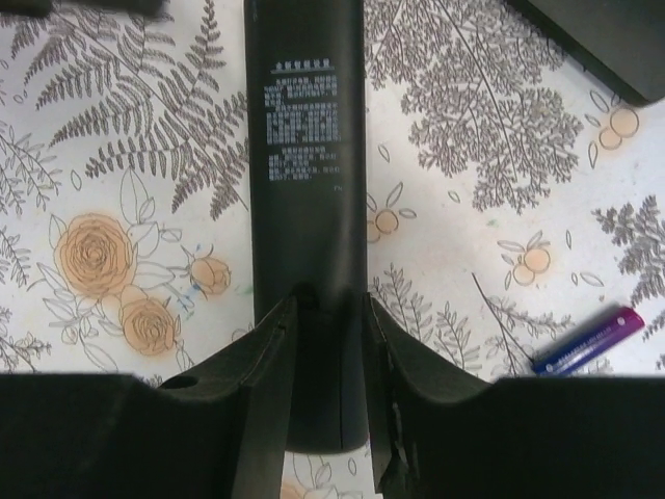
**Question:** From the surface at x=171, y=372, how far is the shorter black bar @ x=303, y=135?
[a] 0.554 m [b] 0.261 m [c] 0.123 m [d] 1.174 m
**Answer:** [c]

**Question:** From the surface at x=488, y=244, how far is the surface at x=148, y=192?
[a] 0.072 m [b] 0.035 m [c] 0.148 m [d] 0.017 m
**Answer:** [c]

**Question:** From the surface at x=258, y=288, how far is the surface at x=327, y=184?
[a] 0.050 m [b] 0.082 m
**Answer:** [a]

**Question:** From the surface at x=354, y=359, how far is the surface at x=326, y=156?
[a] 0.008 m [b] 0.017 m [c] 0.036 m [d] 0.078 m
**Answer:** [d]

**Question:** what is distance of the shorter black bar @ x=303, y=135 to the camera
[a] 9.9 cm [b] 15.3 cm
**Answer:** [b]

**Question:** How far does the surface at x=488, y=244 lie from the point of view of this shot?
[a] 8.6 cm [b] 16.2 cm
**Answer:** [b]

